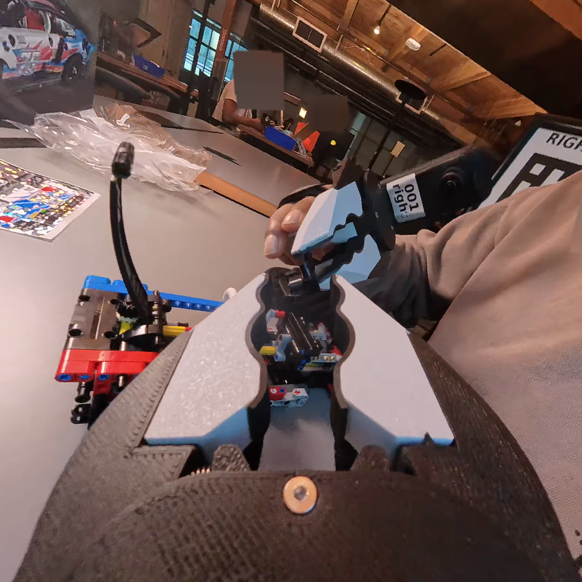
<question>depth of the small black pin at [307, 269]
1) 83 mm
2) 45 mm
3) 154 mm
4) 288 mm</question>
<answer>3</answer>
<question>what is distance of the grey worktop at [23, 294] to the camera
1) 226 mm
2) 43 mm
3) 74 mm
4) 130 mm</question>
<answer>1</answer>
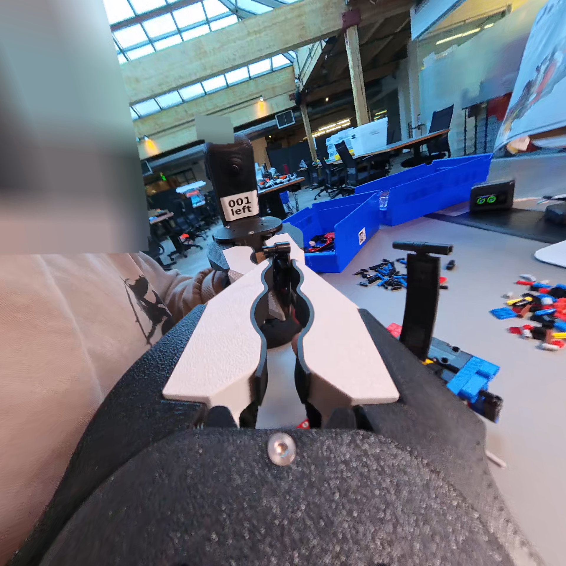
<question>depth of the half-built blue-and-black lego chassis at [468, 376]
1) 83 mm
2) 177 mm</question>
<answer>2</answer>
<question>what is distance of the spot at [340, 236] to the camera
1) 470 mm
2) 687 mm</question>
<answer>1</answer>
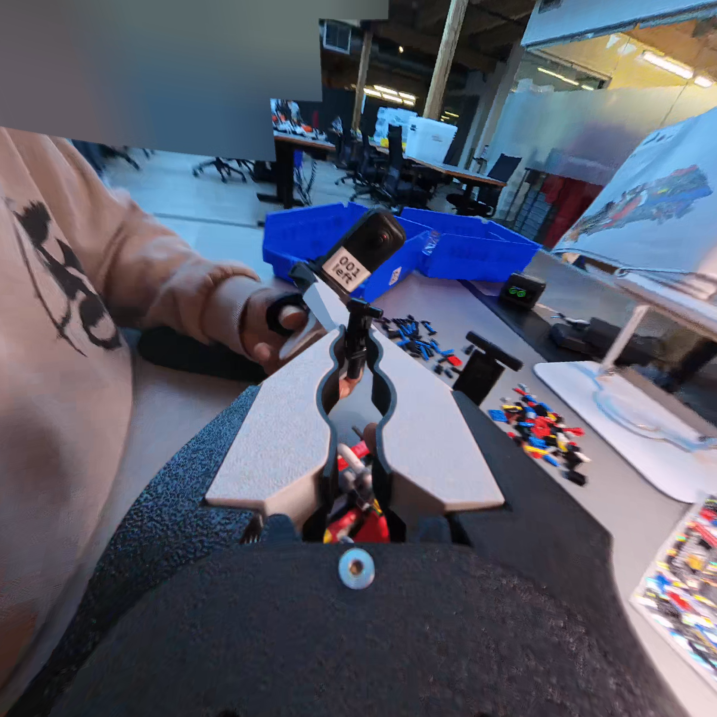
<question>depth of the spot at [111, 413]
1) 240 mm
2) 1121 mm
3) 2421 mm
4) 519 mm</question>
<answer>1</answer>
<question>what is distance of the spot at [512, 261] to the camera
1) 728 mm
2) 337 mm</question>
<answer>1</answer>
